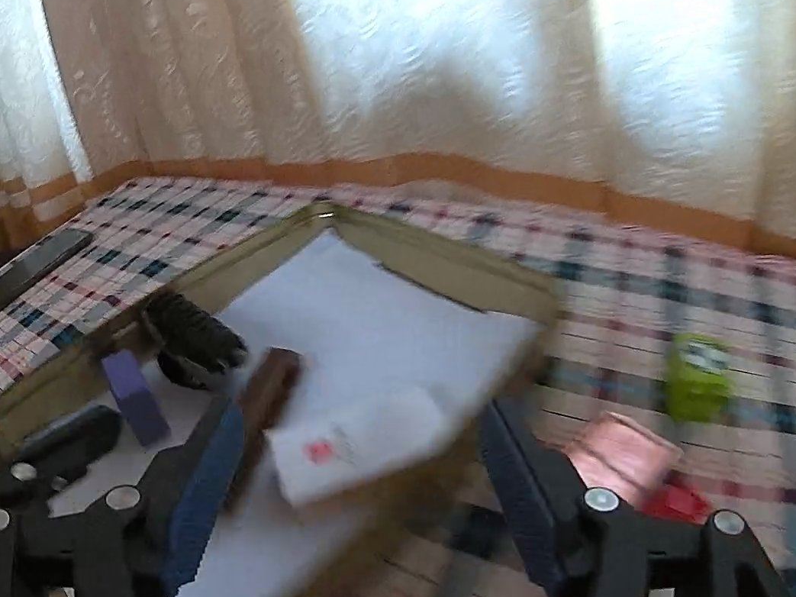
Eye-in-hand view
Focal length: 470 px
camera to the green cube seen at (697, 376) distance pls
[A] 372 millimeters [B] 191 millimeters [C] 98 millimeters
B
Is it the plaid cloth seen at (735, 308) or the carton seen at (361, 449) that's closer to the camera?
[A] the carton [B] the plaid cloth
A
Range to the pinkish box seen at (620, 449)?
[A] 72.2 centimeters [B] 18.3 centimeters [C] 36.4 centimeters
B
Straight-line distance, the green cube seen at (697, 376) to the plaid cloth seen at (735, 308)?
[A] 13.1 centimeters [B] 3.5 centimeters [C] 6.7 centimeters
A
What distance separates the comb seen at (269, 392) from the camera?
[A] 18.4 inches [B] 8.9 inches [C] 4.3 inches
B
